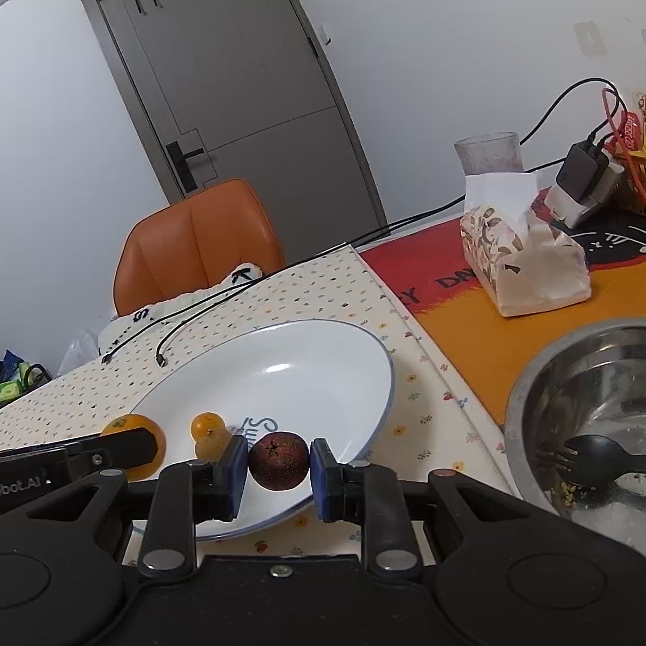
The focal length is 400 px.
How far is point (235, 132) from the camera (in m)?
1.520
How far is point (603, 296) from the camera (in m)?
0.251
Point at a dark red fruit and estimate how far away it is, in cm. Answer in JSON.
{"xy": [278, 461], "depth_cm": 12.3}
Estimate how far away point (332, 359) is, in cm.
29.0
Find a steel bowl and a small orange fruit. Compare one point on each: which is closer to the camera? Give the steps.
Steel bowl: at (535, 382), depth ~ 15.8 cm
Small orange fruit: at (207, 426), depth ~ 26.9 cm
Compare the depths: 15.8 < 26.9
Closer: steel bowl
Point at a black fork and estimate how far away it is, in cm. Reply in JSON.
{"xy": [589, 457], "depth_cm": 14.5}
